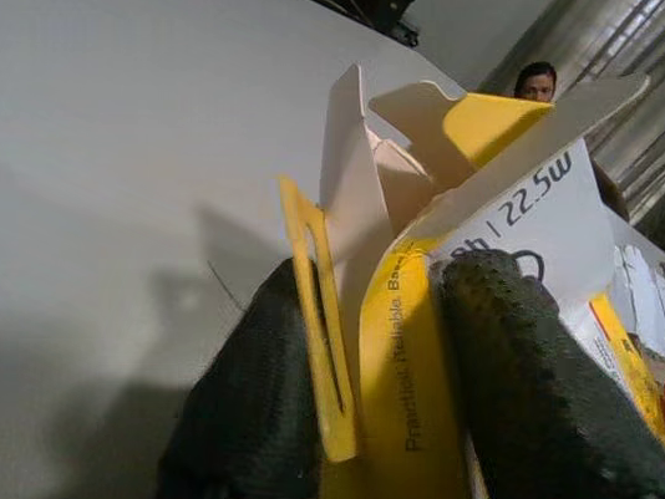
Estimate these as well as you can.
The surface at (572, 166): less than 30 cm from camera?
Yes.
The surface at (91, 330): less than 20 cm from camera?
Yes.
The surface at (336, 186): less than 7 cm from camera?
No.
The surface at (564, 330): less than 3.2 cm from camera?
No.
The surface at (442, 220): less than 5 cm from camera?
No.
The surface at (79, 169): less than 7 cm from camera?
No.
